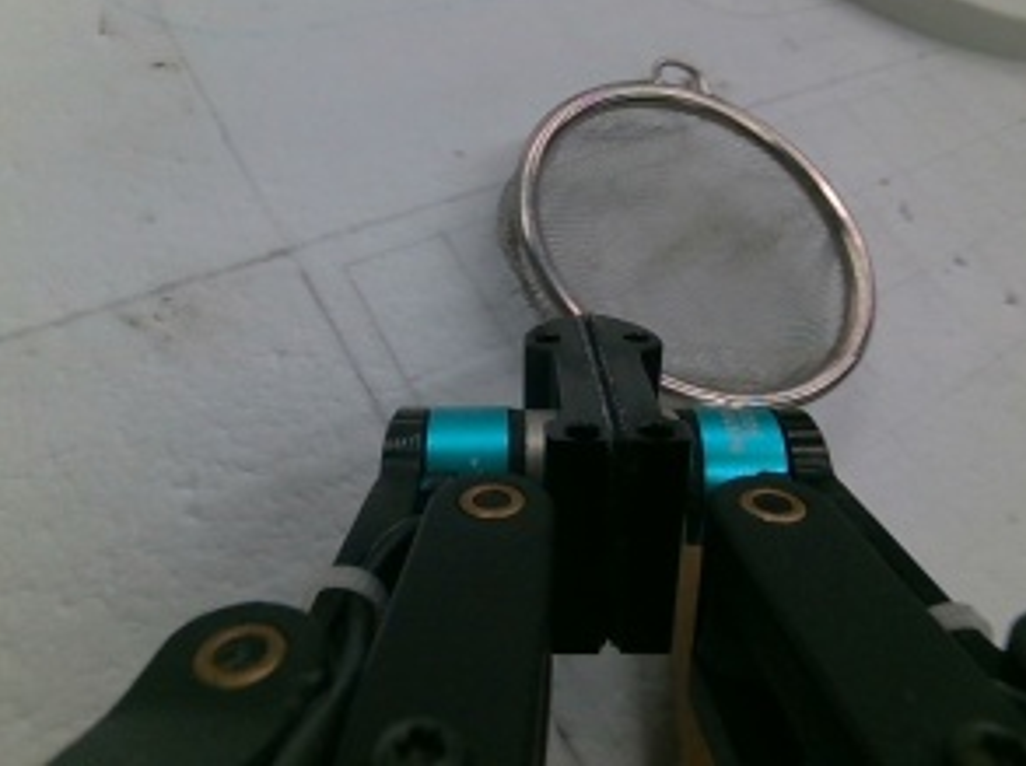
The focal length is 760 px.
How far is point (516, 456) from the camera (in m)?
0.080
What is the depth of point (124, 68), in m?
0.141
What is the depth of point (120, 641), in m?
0.096
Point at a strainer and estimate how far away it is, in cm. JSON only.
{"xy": [677, 229], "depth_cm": 15.8}
